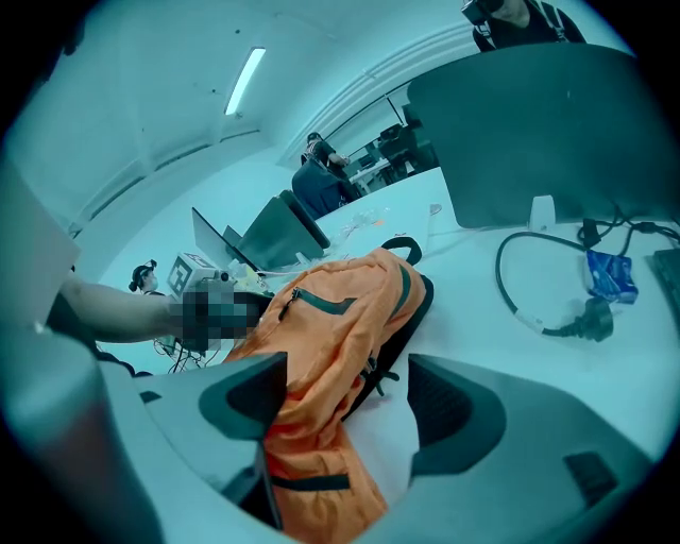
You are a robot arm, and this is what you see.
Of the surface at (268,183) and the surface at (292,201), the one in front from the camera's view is the surface at (292,201).
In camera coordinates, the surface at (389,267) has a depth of 141 millimeters.
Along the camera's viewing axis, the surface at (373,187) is 3220 millimeters out.
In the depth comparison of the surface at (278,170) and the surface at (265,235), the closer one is the surface at (265,235).
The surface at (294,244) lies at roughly 565 millimeters from the camera.
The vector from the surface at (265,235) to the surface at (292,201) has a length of 245 millimeters.
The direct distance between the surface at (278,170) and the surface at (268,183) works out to 442 millimeters.
